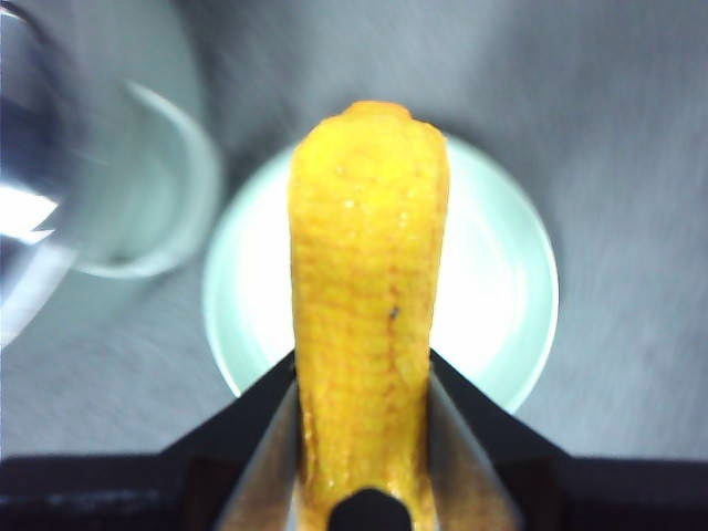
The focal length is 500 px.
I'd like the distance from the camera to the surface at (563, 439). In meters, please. Roughly 0.327 meters from the viewpoint.
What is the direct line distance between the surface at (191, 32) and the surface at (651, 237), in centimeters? approx 30.0 centimeters
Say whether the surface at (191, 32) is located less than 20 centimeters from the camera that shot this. No
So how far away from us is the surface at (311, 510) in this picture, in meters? It's about 0.106 meters away.
